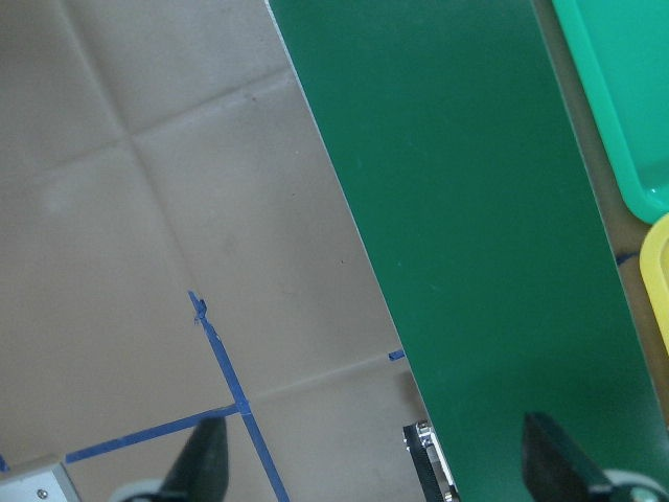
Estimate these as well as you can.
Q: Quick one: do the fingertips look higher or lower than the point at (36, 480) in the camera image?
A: The fingertips are higher in the camera image.
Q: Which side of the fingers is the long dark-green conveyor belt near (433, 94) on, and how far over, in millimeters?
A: Roughly 47 mm to the right for the long dark-green conveyor belt near (433, 94).
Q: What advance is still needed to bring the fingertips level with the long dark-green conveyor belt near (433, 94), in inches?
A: 6.0 in more.
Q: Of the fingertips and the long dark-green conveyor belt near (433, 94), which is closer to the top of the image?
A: The long dark-green conveyor belt near (433, 94) is nearer the top of the image than the fingertips.
